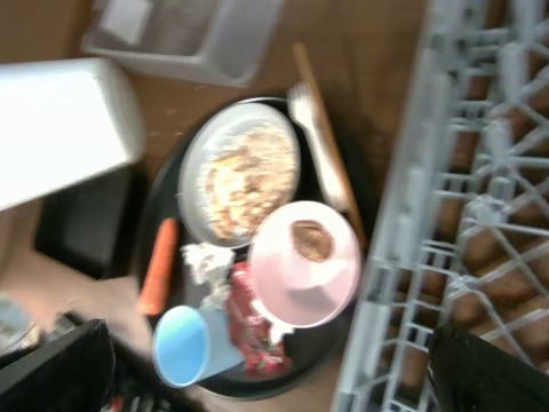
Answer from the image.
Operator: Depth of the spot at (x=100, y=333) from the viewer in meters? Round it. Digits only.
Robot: 0.09
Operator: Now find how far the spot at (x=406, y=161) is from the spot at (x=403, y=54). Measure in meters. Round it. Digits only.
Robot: 0.18
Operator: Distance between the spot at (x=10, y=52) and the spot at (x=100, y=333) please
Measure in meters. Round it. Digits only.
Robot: 0.98
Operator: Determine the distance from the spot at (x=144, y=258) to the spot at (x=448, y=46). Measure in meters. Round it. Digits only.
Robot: 0.46
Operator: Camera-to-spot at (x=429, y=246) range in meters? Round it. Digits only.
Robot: 0.32
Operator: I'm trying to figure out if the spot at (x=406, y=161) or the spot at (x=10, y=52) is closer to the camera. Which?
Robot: spot at (x=406, y=161)
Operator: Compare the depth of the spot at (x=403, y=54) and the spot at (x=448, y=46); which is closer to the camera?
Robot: spot at (x=448, y=46)
